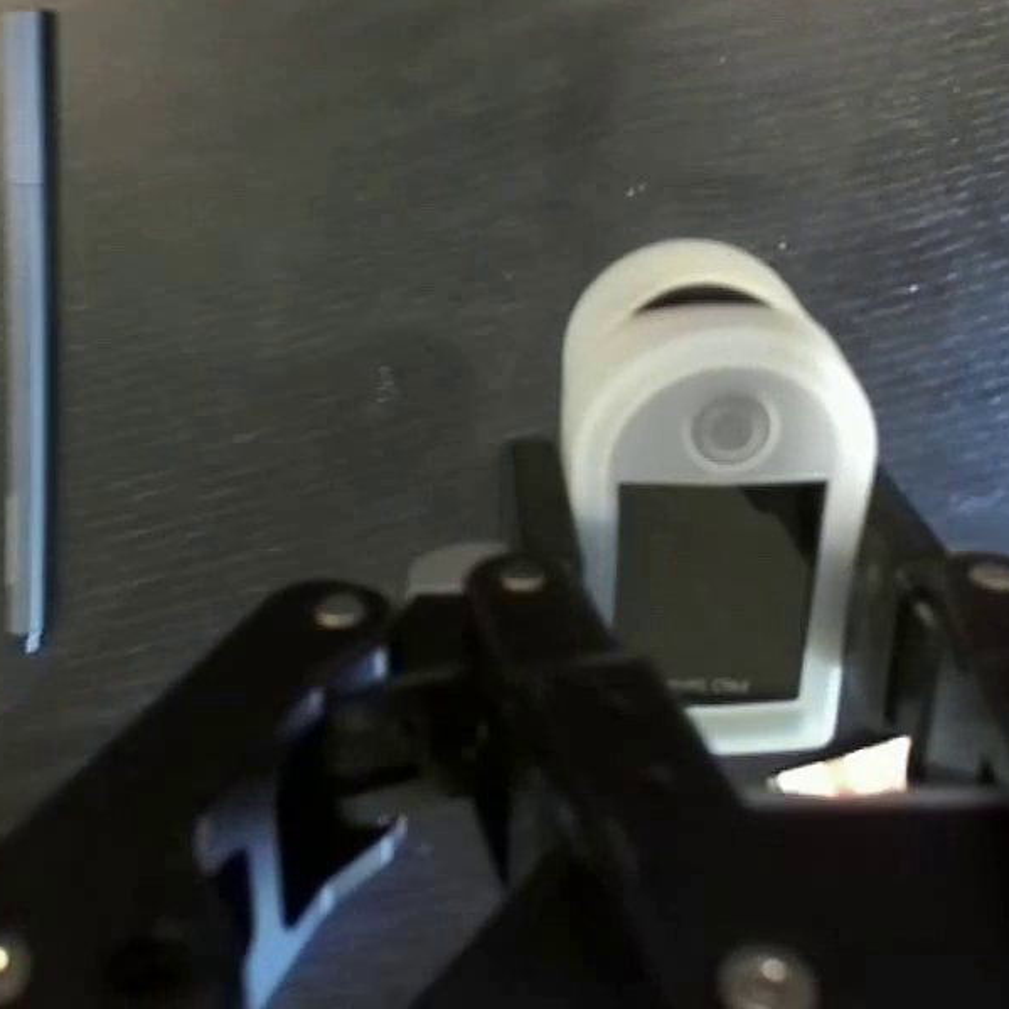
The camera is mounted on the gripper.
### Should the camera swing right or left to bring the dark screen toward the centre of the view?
right

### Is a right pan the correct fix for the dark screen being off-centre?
yes

